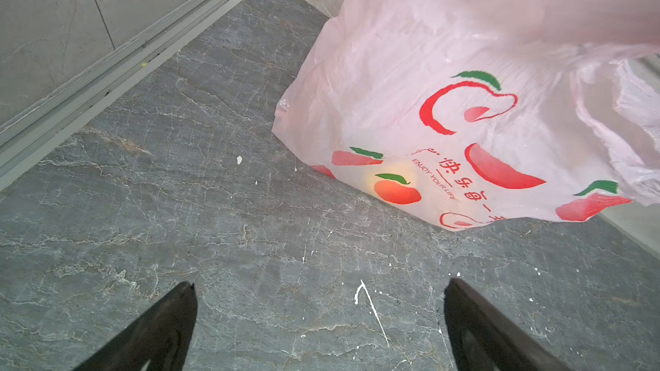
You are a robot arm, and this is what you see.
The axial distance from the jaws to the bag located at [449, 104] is 100 mm.
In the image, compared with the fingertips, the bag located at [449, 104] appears higher.
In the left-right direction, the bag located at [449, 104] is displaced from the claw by 86 mm to the right.
